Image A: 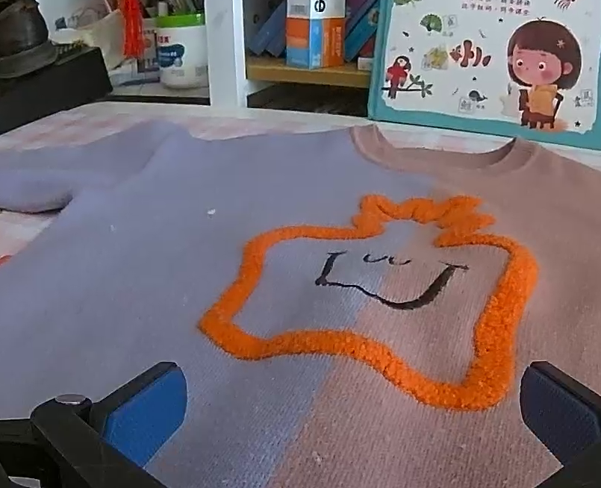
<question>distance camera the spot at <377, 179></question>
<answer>Approximately 37.4 centimeters.</answer>
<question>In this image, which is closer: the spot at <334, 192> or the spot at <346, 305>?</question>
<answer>The spot at <346, 305>.</answer>
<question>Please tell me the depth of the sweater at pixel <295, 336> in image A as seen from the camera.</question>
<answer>Approximately 20.3 centimeters.</answer>
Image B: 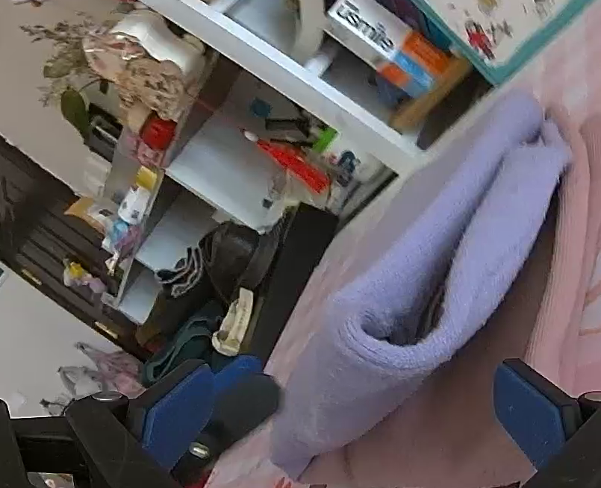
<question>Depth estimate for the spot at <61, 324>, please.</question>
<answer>Approximately 263.6 centimeters.</answer>
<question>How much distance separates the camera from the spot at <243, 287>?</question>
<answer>Approximately 82.0 centimeters.</answer>
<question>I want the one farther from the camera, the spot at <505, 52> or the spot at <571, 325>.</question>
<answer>The spot at <505, 52>.</answer>
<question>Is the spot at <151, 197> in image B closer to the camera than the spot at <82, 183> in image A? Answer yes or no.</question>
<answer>No.</answer>
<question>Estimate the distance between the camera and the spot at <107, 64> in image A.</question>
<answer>Approximately 75.5 centimeters.</answer>
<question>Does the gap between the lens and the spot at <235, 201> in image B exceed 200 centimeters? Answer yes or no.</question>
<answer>No.</answer>
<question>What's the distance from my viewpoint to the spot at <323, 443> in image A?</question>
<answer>Approximately 15.5 centimeters.</answer>
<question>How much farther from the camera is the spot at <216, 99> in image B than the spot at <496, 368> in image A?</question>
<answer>81.1 centimeters.</answer>
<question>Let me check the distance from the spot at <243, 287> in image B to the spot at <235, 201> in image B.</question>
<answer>Approximately 25.7 centimeters.</answer>
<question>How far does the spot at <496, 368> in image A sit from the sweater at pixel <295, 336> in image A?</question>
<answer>Approximately 7.5 centimeters.</answer>
